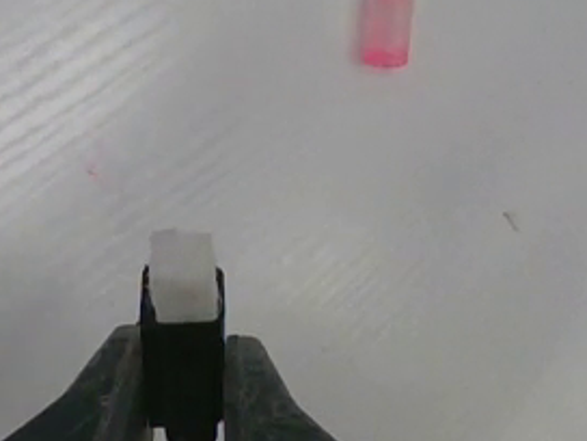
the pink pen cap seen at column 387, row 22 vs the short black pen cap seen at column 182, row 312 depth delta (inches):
4.5
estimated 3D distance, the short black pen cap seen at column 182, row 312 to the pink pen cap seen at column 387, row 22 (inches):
5.4
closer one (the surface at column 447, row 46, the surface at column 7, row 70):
surface at column 7, row 70
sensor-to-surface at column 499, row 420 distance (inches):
9.9
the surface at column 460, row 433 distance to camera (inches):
9.7
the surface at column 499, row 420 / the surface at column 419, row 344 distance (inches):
1.4
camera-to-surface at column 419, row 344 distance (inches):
9.5
